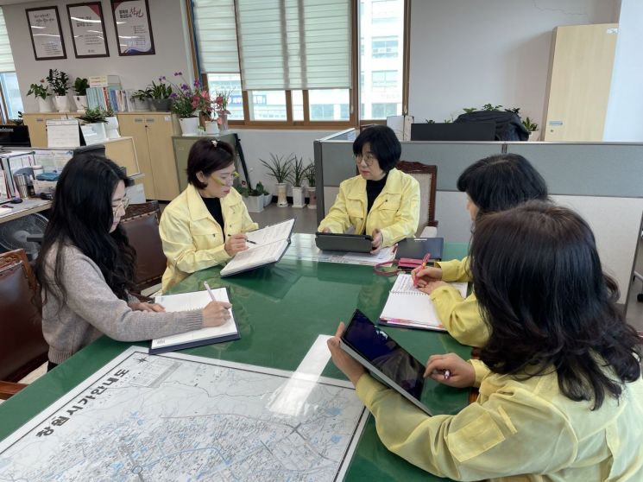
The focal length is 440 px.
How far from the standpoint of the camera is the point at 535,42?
4.30 metres

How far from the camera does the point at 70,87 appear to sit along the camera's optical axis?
605 centimetres

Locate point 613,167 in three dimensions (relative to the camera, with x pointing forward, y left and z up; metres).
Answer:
(2.50, -1.66, 0.42)

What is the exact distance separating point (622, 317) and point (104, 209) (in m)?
1.30

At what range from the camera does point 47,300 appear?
1.27 meters

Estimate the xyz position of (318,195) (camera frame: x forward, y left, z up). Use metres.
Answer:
(3.12, 0.02, 0.32)

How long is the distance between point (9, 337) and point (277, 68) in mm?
4579

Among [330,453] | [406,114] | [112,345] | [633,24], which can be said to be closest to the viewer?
[330,453]

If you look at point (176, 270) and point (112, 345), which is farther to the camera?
point (176, 270)

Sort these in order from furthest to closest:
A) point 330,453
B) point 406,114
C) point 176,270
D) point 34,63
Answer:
point 34,63 → point 406,114 → point 176,270 → point 330,453

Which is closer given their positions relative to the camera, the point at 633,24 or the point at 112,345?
the point at 112,345

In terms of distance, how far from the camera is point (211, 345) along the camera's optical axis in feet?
3.76

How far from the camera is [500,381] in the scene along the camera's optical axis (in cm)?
75

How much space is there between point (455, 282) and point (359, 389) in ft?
2.32

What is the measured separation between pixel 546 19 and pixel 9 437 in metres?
5.04

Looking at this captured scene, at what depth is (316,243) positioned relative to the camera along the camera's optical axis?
5.91ft

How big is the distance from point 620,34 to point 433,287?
13.1 ft

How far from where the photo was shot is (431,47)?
4.62 metres

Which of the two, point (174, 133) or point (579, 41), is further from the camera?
point (174, 133)

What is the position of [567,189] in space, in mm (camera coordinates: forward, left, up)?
(2625, -1474, 308)

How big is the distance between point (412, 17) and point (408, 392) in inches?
183

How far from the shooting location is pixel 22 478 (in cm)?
77

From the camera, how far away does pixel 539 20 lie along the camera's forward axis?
13.9 feet
